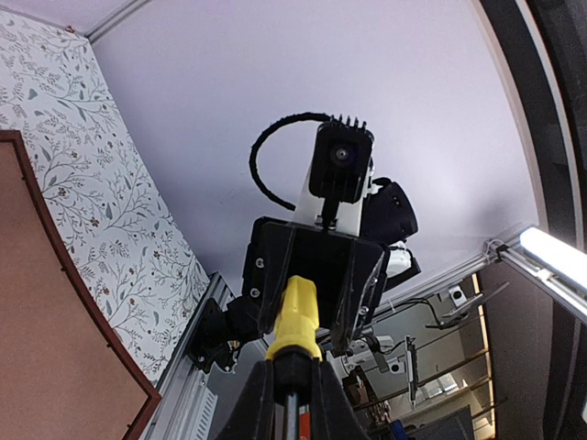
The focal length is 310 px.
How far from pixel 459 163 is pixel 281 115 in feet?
1.534

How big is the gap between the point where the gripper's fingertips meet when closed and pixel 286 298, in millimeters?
51

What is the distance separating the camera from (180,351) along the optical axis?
50.2 cm

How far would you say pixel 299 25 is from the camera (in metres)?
0.638

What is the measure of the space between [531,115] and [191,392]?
274.8 centimetres

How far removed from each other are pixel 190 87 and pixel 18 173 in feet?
1.525

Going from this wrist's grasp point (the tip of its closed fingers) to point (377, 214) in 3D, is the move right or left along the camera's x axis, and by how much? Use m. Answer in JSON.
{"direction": "right", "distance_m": 0.081}

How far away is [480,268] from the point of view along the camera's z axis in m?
0.778

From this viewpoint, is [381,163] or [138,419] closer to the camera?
[138,419]

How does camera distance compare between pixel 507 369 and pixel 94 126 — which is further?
pixel 507 369

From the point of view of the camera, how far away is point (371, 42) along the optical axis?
2.118 feet

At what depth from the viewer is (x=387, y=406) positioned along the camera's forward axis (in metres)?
4.093

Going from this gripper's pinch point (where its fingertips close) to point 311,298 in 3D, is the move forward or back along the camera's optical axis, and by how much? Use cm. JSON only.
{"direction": "forward", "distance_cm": 4.8}

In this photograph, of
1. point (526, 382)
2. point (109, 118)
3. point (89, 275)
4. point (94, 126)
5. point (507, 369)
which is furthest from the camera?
point (507, 369)

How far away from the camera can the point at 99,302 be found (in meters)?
0.376

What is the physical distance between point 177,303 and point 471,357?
17.623 ft

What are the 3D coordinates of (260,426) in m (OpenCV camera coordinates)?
(-0.007, 0.047, 0.058)

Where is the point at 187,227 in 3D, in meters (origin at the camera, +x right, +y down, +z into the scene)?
(-0.261, 0.030, 0.764)

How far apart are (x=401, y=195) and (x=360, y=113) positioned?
0.469m

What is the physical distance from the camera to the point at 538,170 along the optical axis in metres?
2.075

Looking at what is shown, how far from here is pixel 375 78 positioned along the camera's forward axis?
0.668 meters

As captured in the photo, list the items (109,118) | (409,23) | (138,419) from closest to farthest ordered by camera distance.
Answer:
(138,419) < (109,118) < (409,23)

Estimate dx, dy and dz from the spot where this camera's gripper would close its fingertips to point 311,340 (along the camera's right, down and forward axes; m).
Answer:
(0.007, -0.009, 0.008)

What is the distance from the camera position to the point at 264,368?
0.275ft

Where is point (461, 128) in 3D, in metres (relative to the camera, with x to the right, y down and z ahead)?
(0.435, -0.221, 0.694)

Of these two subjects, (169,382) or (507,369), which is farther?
(507,369)

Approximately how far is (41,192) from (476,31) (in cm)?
99.3
